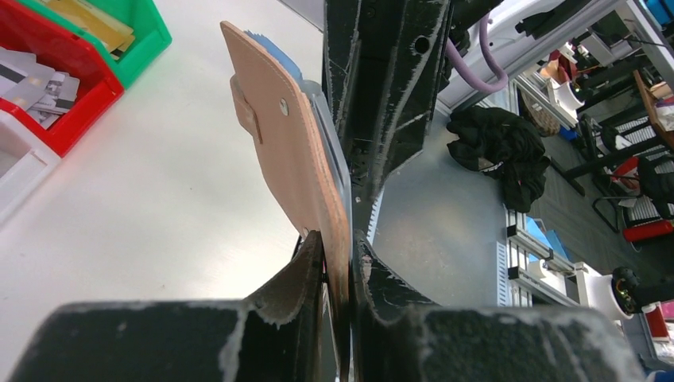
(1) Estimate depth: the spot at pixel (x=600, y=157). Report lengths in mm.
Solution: 3526 mm
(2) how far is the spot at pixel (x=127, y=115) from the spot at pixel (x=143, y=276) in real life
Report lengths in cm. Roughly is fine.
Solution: 22 cm
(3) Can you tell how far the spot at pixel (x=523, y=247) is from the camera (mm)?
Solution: 869 mm
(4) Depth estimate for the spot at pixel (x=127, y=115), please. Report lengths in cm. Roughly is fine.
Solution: 46 cm
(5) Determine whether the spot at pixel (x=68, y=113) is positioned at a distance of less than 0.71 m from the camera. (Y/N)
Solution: Y
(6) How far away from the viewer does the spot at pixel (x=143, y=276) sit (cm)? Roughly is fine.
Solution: 40 cm
